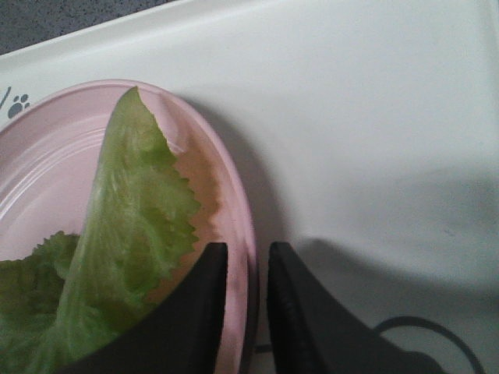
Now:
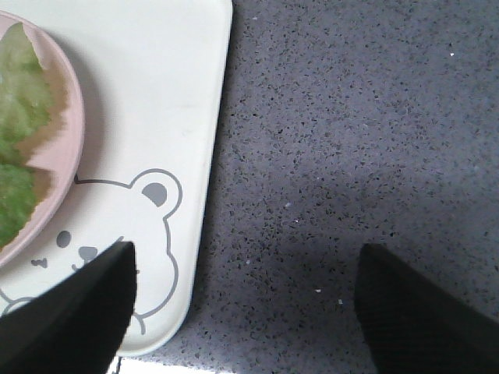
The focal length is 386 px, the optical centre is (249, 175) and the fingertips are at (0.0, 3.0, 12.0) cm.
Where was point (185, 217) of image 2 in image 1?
out of view
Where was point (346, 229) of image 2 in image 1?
out of view
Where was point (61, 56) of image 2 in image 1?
[201, 127]
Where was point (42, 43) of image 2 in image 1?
[173, 112]
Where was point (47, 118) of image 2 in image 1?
[191, 236]
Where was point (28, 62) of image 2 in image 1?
[152, 148]
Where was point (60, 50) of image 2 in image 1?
[200, 118]
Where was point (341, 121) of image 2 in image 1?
out of view
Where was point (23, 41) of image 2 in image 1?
[142, 116]
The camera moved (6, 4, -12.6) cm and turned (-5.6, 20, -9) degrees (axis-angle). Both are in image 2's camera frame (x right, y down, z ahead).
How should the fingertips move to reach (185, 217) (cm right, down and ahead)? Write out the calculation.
Match in image 1: out of view, so can't triangulate
Depth ≈ 24.9 cm
Right of the camera = (x − centre x) × depth ÷ focal length = (185 − 249) × 24.9 ÷ 386 = -4.1 cm
Down from the camera = (y − centre y) × depth ÷ focal length = (217 − 175) × 24.9 ÷ 386 = 2.7 cm
From the fingertips = (right, down, depth) − fingertips = (-4.1, 2.7, 24.9) − (0.0, 3.0, 12.0) = (-4.1, -0.3, 12.9) cm
Between the fingers? no
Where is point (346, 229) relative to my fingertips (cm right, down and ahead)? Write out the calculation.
Match in image 1: out of view, so can't triangulate
Depth ≈ 24.7 cm
Right of the camera = (x − centre x) × depth ÷ focal length = (346 − 249) × 24.7 ÷ 386 = 6.2 cm
Down from the camera = (y − centre y) × depth ÷ focal length = (229 − 175) × 24.7 ÷ 386 = 3.5 cm
From the fingertips = (right, down, depth) − fingertips = (6.2, 3.5, 24.7) − (0.0, 3.0, 12.0) = (6.2, 0.5, 12.7) cm
Between the fingers? no
